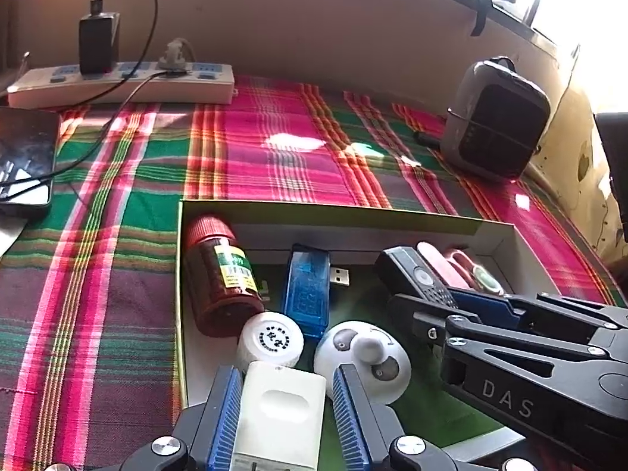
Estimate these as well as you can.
The blue USB stick vs the white charger located at (283, 401), which is nearer the lens?
=> The white charger
How wide do my fingers need to spread to hold the blue USB stick? Report lengths in inches.
=> 0.9 inches
Estimate how far the blue USB stick located at (306, 302) lies from the white charger located at (283, 401) in the physical scene. Report lengths in inches.
=> 2.2 inches
Distance of the power strip from the lens? Report lengths in inches.
=> 13.0 inches
